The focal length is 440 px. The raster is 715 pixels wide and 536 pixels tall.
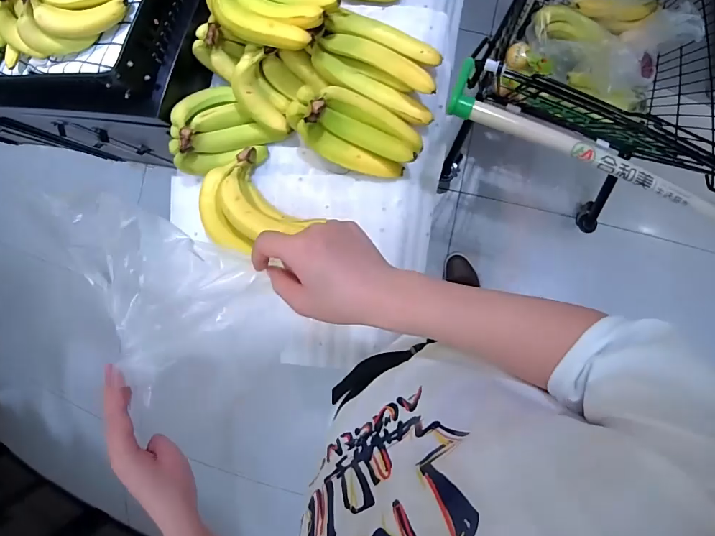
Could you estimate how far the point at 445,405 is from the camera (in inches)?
13.68

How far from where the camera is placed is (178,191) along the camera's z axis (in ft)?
2.626

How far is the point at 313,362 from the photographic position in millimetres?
749

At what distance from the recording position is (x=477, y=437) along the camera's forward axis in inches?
11.28

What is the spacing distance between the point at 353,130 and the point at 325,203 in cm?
13.9

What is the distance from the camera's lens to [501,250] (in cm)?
144.6

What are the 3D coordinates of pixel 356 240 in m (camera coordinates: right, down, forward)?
(-0.001, -0.024, 0.378)

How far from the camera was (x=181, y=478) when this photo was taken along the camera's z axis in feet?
1.162

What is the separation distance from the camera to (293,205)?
2.557ft

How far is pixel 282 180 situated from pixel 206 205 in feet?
0.474

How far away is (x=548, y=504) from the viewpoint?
195mm

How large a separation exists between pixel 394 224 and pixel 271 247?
396 millimetres

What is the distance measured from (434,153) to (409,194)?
102 millimetres

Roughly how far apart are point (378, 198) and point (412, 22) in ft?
1.136

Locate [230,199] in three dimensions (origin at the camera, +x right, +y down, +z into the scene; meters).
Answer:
(-0.205, -0.105, 0.683)

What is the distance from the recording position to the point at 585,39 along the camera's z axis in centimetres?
86.8

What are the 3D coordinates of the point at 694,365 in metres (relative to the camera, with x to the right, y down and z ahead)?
(1.346, 0.427, 1.389)
